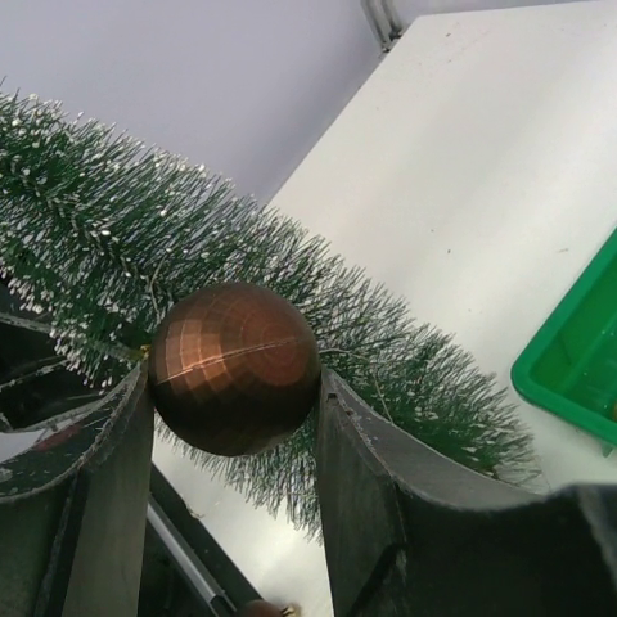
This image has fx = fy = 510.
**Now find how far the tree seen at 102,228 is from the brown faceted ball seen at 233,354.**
About 2.5 in, straight-line.

